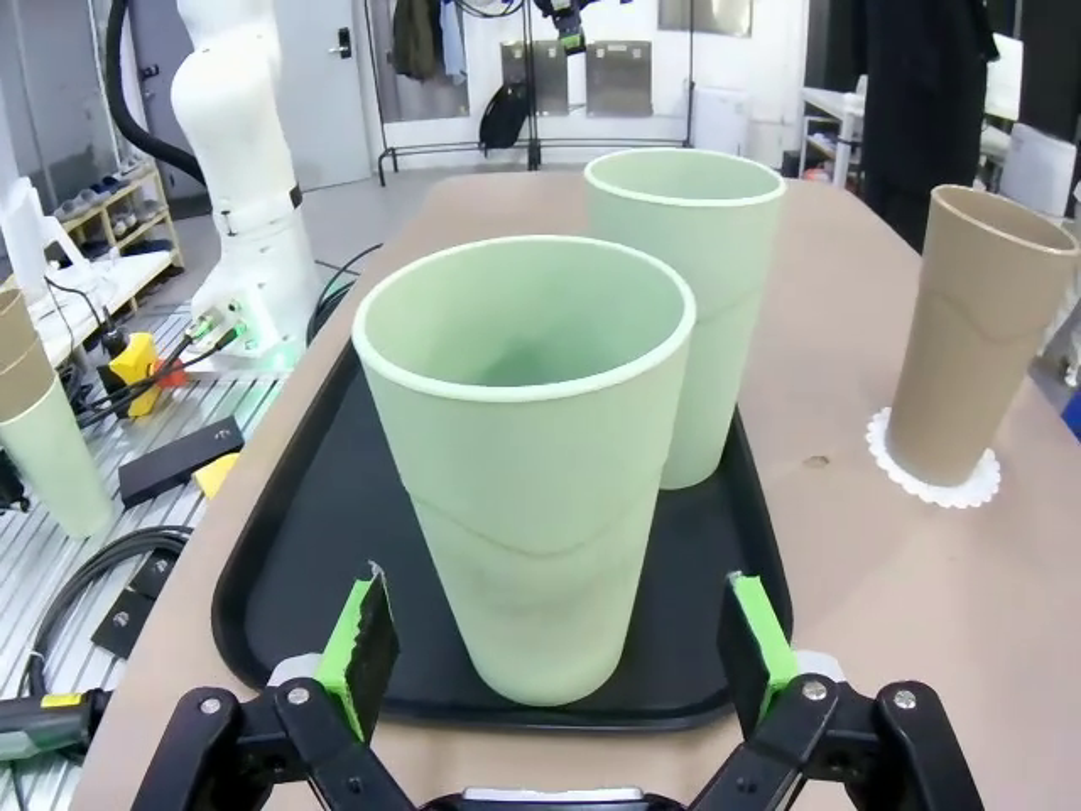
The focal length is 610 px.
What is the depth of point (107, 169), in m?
2.88
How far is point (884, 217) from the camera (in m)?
1.90
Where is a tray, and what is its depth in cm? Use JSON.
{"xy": [331, 514], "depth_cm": 31.6}
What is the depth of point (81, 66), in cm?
235.7
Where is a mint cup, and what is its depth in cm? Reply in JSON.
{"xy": [524, 359], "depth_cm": 20.7}
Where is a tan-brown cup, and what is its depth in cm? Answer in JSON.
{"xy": [997, 271], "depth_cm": 22.0}
